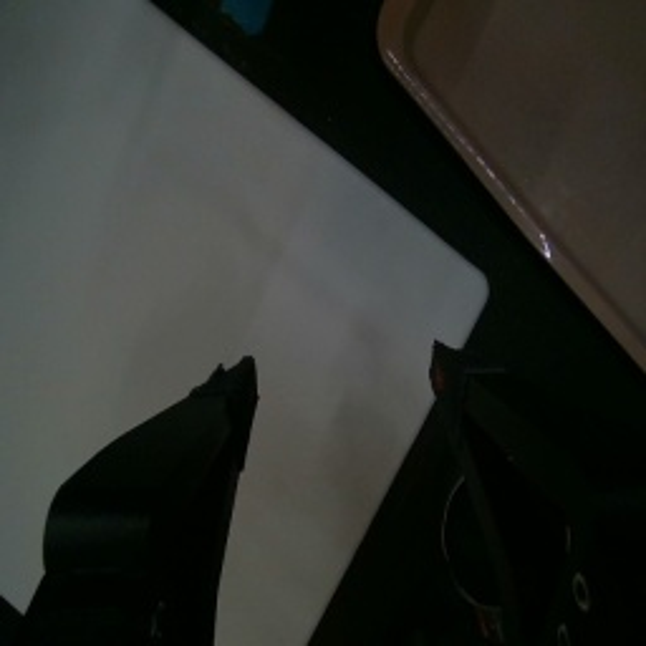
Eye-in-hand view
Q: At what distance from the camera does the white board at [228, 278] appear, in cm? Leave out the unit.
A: 21
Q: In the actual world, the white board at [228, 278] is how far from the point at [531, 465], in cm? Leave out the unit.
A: 16
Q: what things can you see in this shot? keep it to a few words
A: white board, brownish tray, black gripper fingers
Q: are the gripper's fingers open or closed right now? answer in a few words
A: open, spread apart
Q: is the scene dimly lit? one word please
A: yes
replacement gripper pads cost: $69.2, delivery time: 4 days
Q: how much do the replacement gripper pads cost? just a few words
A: $69.2
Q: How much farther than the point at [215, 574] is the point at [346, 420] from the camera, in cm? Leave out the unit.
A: 10
